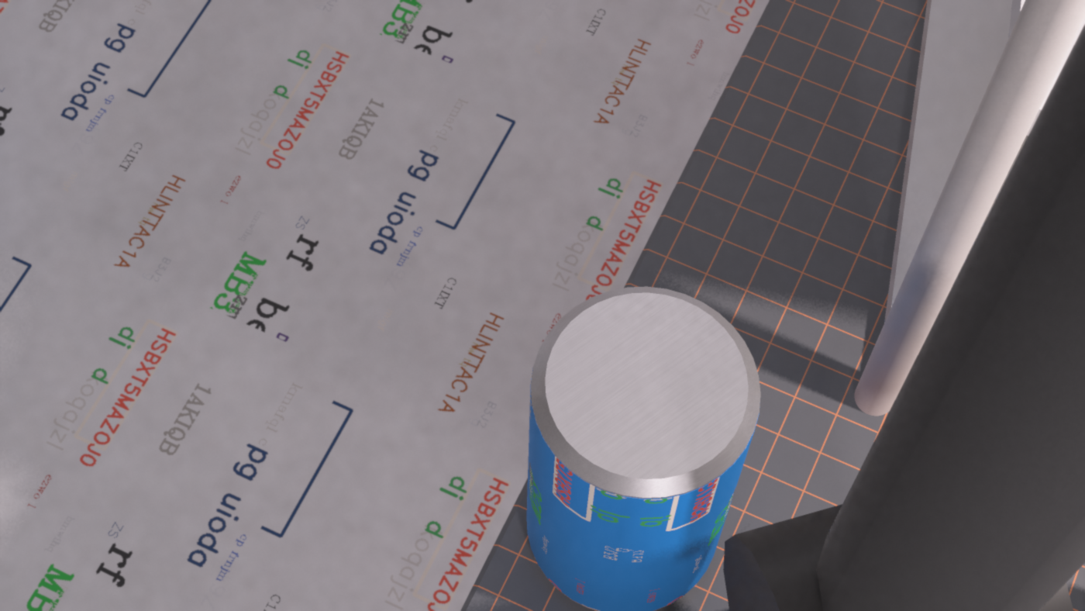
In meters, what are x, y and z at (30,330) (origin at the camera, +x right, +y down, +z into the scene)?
(-0.400, 0.020, 1.403)

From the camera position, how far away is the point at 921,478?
338 millimetres

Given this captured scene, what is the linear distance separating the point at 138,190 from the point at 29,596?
0.344 meters

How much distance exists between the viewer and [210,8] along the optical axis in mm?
1541

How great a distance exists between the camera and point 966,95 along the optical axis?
27.01 inches

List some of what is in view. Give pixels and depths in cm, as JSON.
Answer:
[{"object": "can", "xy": [636, 446], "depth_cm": 50.3}]

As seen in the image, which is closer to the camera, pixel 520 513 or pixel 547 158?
pixel 520 513

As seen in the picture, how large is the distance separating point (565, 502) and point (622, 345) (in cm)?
5.1

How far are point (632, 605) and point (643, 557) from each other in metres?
0.050

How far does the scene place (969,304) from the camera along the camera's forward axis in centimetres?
29.4

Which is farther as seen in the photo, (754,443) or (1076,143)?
(754,443)

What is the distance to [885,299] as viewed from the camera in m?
0.661

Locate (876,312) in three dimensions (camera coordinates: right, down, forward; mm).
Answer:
(123, 2, 659)

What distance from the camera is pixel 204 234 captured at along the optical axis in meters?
1.444

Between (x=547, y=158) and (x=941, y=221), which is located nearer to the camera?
(x=941, y=221)

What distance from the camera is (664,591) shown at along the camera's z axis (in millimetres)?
586

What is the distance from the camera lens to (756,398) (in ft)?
1.682

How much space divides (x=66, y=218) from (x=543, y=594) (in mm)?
938
